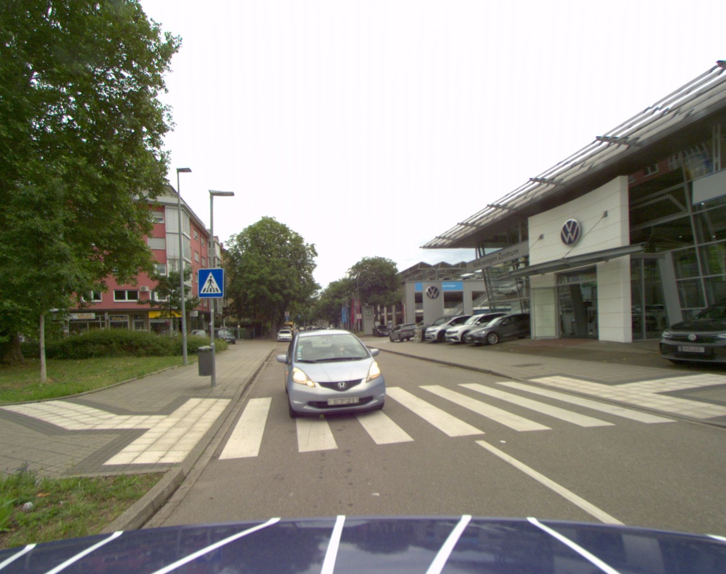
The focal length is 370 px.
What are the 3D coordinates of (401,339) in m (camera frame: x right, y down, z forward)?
(3.19, 4.46, 31.37)

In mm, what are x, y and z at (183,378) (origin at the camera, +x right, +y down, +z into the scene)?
(-6034, 3059, 11800)

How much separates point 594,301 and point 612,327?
4197 mm

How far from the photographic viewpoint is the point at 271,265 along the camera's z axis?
46347 mm

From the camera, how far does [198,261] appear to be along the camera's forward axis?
48.2m

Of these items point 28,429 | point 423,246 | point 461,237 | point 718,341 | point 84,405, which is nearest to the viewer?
point 28,429

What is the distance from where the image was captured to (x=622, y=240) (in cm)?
1440

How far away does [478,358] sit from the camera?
1540 centimetres

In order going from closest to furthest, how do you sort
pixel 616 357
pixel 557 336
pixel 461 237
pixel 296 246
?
pixel 616 357
pixel 557 336
pixel 461 237
pixel 296 246

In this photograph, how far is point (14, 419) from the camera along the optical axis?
6.42 meters

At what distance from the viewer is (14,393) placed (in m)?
8.88

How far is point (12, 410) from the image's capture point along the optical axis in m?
7.16

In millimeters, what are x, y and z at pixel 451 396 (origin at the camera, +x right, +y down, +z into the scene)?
(1963, 2472, 8242)

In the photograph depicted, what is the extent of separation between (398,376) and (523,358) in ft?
18.6

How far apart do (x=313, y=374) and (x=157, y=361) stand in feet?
48.8

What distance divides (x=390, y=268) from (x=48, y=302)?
42.2 meters

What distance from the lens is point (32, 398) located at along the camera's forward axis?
310 inches

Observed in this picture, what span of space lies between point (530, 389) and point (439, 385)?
7.00 feet

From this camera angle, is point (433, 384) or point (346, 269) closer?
point (433, 384)

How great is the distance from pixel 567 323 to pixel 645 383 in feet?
40.7

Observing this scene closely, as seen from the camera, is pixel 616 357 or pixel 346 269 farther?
pixel 346 269

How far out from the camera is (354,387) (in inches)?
233

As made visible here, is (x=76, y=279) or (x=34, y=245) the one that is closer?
(x=76, y=279)
